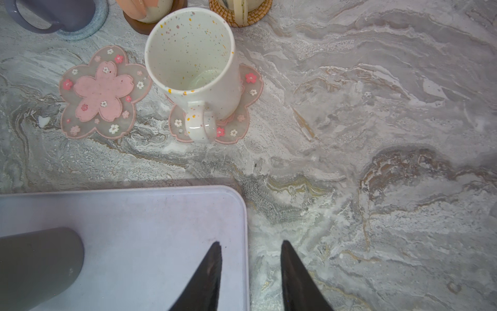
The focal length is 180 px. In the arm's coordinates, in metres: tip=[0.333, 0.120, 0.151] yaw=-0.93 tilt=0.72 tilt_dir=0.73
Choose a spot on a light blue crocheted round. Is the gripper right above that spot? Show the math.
Light blue crocheted round: pixel (91, 26)
Spot straight below the gripper: (255, 221)
Gap right in the image ~ -0.280 m
Gap up in the image ~ 0.295 m
Image right, in the arm's axes = (cos(yaw), sin(yaw)) = (cos(-0.93), sin(-0.93)) = (0.598, -0.802)
Image up, in the arm's axes = (-sin(yaw), cos(yaw)) = (0.802, 0.598)
Move = gap right * image right + gap up * image up = -0.280 * (0.598, -0.802) + 0.295 * (0.802, 0.598) = (0.069, 0.401) m
New position = tip + move = (0.333, 0.120) + (0.069, 0.401) = (0.402, 0.521) m
Distance to move = sqrt(0.069**2 + 0.401**2) = 0.407 m
Lined up (within 0.02 m)? 0.407 >= 0.02, so no
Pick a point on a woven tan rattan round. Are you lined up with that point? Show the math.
Woven tan rattan round: pixel (255, 16)
Spot straight below the gripper: (255, 221)
Gap right in the image ~ 0.003 m
Gap up in the image ~ 0.293 m
Image right, in the arm's axes = (cos(yaw), sin(yaw)) = (cos(-0.93), sin(-0.93)) = (0.598, -0.802)
Image up, in the arm's axes = (-sin(yaw), cos(yaw)) = (0.802, 0.598)
Move = gap right * image right + gap up * image up = 0.003 * (0.598, -0.802) + 0.293 * (0.802, 0.598) = (0.237, 0.173) m
New position = tip + move = (0.333, 0.120) + (0.237, 0.173) = (0.570, 0.293) m
Distance to move = sqrt(0.237**2 + 0.173**2) = 0.293 m
Lined up (within 0.02 m)? 0.293 >= 0.02, so no
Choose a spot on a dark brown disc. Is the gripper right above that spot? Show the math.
Dark brown disc: pixel (138, 26)
Spot straight below the gripper: (255, 221)
Gap right in the image ~ -0.191 m
Gap up in the image ~ 0.286 m
Image right, in the arm's axes = (cos(yaw), sin(yaw)) = (cos(-0.93), sin(-0.93)) = (0.598, -0.802)
Image up, in the arm's axes = (-sin(yaw), cos(yaw)) = (0.802, 0.598)
Move = gap right * image right + gap up * image up = -0.191 * (0.598, -0.802) + 0.286 * (0.802, 0.598) = (0.115, 0.324) m
New position = tip + move = (0.333, 0.120) + (0.115, 0.324) = (0.448, 0.444) m
Distance to move = sqrt(0.115**2 + 0.324**2) = 0.344 m
Lined up (within 0.02 m)? 0.344 >= 0.02, so no
